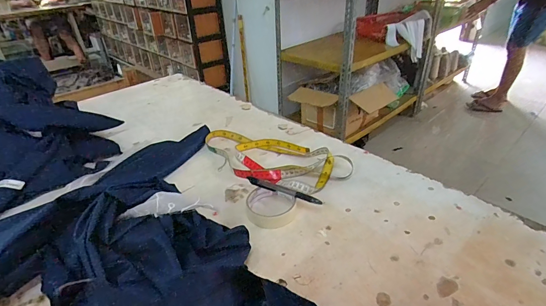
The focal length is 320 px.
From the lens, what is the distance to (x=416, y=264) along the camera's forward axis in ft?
1.377

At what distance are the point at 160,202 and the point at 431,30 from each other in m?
2.091

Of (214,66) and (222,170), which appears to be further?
(214,66)

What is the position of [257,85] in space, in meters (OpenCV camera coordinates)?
(-0.103, -0.444, 2.096)

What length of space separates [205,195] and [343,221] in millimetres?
244

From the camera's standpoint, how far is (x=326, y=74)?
1.765 m

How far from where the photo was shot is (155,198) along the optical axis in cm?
41.2

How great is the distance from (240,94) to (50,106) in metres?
1.562

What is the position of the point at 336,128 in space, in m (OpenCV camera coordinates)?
(0.351, -0.137, 1.758)

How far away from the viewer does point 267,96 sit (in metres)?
2.047

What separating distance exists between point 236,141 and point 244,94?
1.553 meters

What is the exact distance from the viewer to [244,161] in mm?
650

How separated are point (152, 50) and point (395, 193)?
98.67 inches

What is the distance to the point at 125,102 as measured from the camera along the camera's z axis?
97.9 cm

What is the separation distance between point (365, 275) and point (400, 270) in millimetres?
47

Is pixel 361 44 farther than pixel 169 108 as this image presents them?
Yes

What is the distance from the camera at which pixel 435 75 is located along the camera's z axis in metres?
2.372

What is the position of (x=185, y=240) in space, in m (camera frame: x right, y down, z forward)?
(-0.112, 0.112, 0.408)

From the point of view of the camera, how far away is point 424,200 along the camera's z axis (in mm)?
529

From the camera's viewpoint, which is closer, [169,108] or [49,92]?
[49,92]

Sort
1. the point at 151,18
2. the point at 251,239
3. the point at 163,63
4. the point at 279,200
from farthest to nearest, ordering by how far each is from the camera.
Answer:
the point at 163,63
the point at 151,18
the point at 279,200
the point at 251,239

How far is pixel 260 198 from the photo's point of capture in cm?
55.6

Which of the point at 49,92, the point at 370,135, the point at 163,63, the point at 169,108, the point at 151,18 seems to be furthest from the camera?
the point at 163,63
